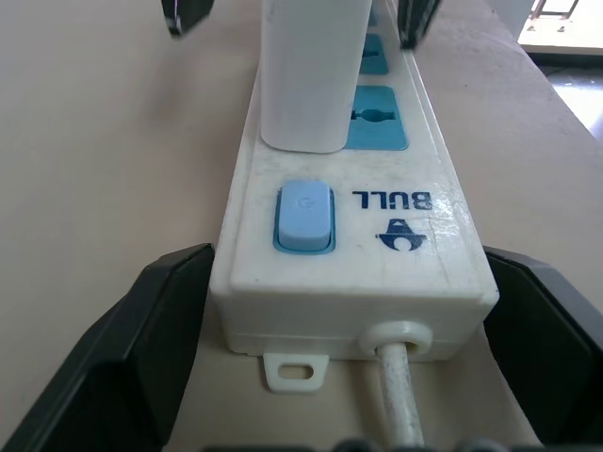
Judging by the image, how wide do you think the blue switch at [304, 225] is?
12 mm
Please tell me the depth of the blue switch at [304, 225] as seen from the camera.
77 mm
